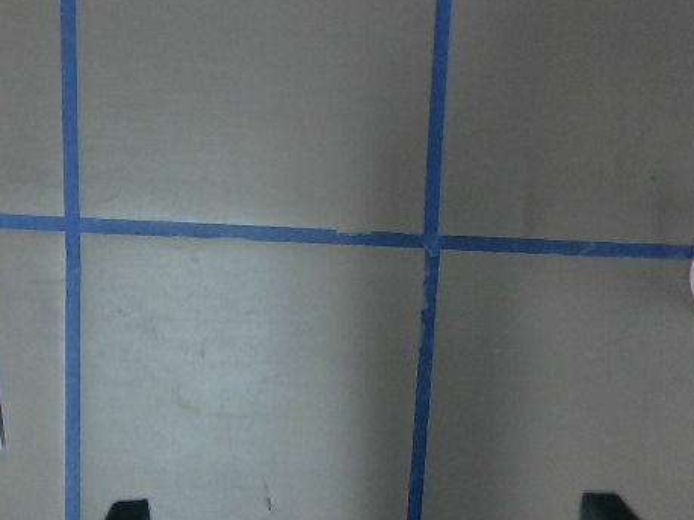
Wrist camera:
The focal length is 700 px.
At what distance from the camera does the surface at [292, 504] appear (centimetres)? Leave out the unit. 48.8
Quick one: depth of the surface at [433, 352] (centimetres)? Leave out the unit. 47.5
What's the straight distance from the surface at [353, 56] over to the surface at [321, 420] (centimetres)? Leave out the unit. 24.2
Give me the depth of the surface at [74, 508]. In centimetres, please. Leave out the unit. 48.2
Report the depth value at the surface at [353, 56]. In centimetres, please. Leave out the unit. 44.2
I'd like to know the distance between the surface at [259, 157] and the surface at [292, 504]. In centimetres, please. Leave out the unit. 24.0
